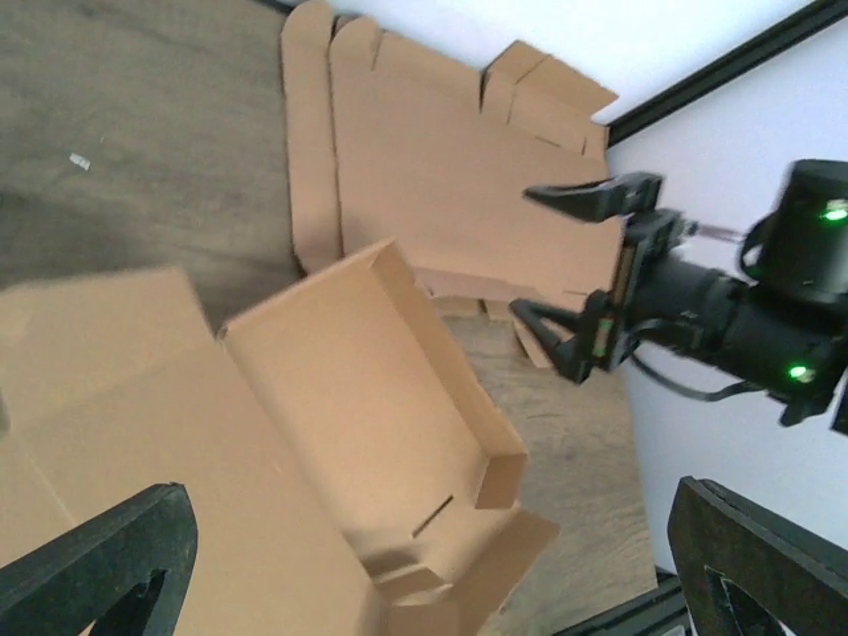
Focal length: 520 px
the box located at column 342, row 453 separation from fingertips = 0.406m
